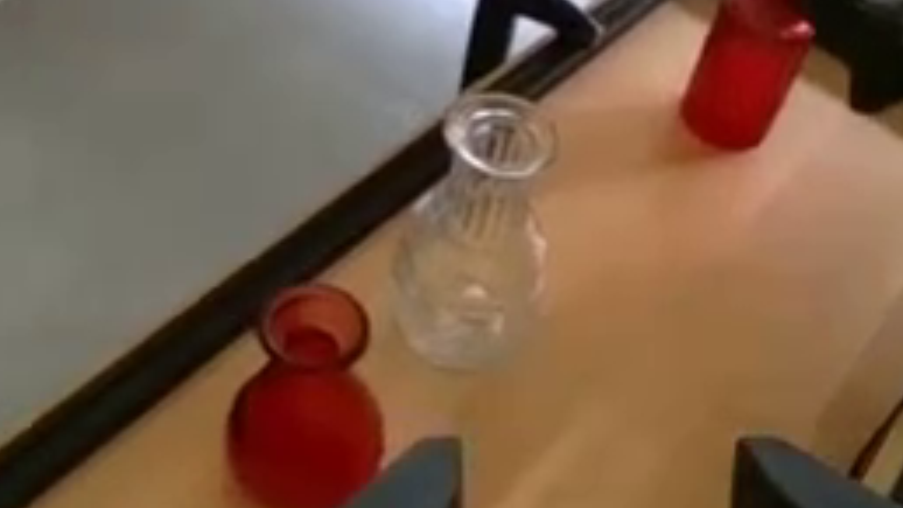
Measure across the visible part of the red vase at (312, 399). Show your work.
True size ≈ 5.6 cm
Edge pixels: (236, 399), (372, 399)
Size in the image = 372 - 236 = 136 px
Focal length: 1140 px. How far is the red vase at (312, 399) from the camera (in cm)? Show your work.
Depth = focal length × true size / size in the image = 1140 × 5.6 / 136 = 46.9 cm
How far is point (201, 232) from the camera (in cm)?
168.8
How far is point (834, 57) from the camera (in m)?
0.786
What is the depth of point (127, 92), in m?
1.853
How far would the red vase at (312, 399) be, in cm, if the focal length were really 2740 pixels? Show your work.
Depth = focal length × true size / size in the image = 2740 × 5.6 / 136 = 112.8 cm
